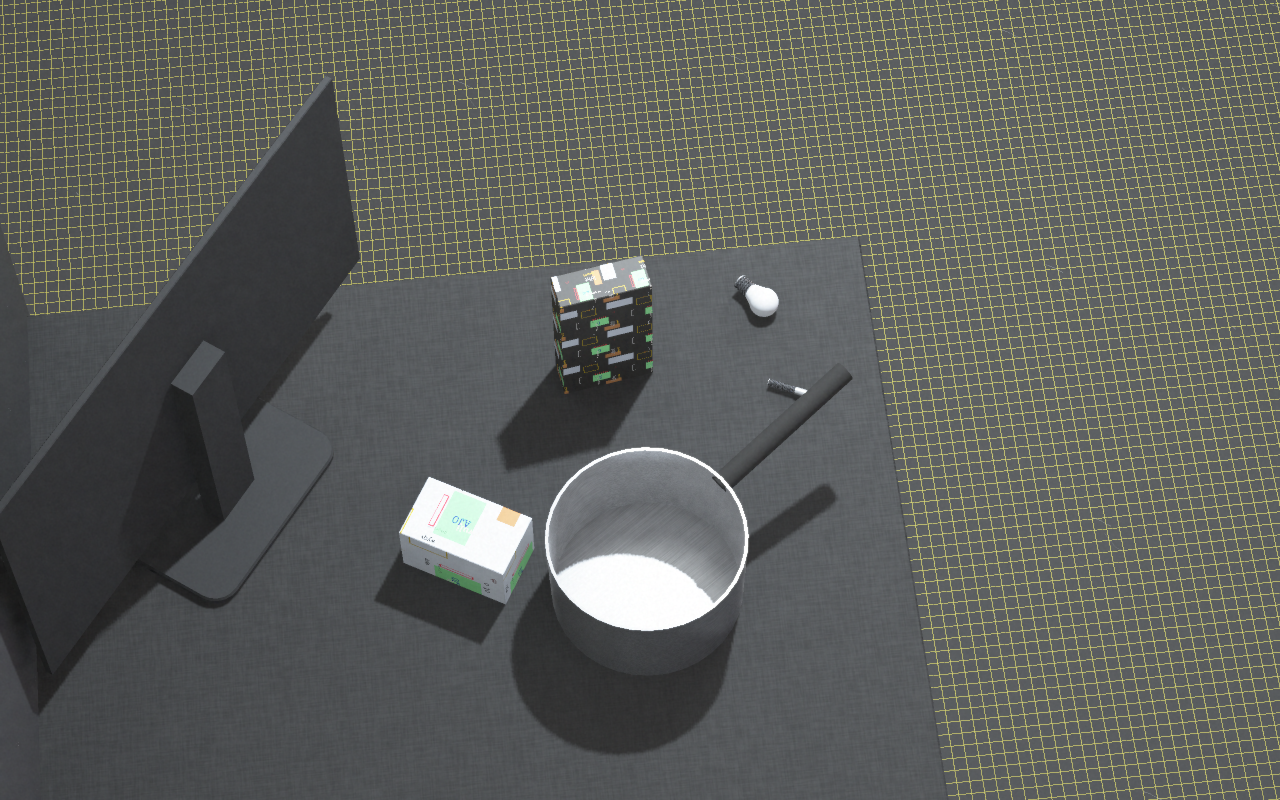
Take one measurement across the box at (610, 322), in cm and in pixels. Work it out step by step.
Actual span ≈ 10.1 cm
Edge pixels: (554, 336), (651, 313)
Span in the image = √((651 − 554)² + (336 − 313)²) = 100 px
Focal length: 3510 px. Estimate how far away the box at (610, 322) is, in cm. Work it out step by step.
Distance from the camera = focal length × actual span / span in the image = 3510 × 10.1 / 100 = 354.5 cm
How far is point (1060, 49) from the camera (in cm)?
481.7
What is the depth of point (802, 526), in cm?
358.3
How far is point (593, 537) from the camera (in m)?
3.574
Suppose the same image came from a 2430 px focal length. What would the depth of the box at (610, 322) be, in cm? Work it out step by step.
Distance from the camera = focal length × actual span / span in the image = 2430 × 10.1 / 100 = 245.4 cm
